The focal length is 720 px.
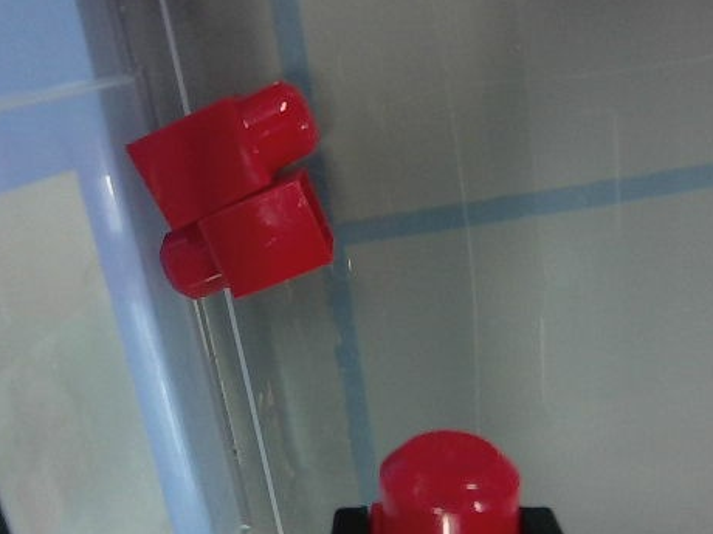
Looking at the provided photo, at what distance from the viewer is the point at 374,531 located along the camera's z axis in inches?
5.37

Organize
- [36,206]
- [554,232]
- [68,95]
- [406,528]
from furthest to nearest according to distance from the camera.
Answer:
[554,232] → [68,95] → [36,206] → [406,528]

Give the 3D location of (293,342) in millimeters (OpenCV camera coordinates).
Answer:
(-26, 31, 295)

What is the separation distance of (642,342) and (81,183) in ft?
0.75

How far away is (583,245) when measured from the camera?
29.0 cm

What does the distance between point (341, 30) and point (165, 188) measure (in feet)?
0.28

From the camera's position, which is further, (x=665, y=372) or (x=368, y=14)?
(x=665, y=372)

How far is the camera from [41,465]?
169mm

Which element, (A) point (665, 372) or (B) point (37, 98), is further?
(A) point (665, 372)

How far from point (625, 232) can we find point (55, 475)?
0.23 meters

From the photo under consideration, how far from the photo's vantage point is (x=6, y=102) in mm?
178

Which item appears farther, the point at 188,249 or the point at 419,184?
the point at 419,184

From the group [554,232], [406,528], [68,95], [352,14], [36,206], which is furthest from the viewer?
[554,232]

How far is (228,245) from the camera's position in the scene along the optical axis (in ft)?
0.80

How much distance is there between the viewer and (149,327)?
0.814 ft

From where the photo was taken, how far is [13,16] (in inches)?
7.40

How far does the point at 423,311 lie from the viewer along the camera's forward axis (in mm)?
294

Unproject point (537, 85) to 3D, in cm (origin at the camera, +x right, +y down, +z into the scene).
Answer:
(6.8, -6.9, 27.2)

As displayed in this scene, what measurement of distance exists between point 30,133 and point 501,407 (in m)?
0.21

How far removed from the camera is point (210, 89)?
0.877 ft

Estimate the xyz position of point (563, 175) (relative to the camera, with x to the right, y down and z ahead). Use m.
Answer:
(0.082, -0.036, 0.282)

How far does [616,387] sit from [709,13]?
0.15m

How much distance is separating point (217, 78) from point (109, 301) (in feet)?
0.32
